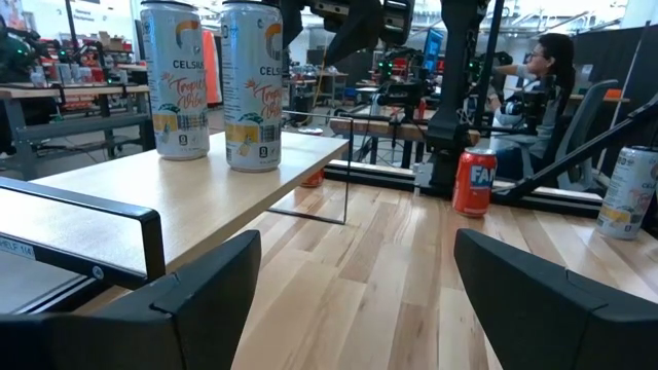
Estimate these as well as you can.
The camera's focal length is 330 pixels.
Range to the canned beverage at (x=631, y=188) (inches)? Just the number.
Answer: 20.9
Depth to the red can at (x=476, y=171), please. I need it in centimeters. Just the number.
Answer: 61.2
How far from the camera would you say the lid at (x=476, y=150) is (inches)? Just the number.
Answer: 24.8
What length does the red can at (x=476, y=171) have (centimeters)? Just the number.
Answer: 12.8
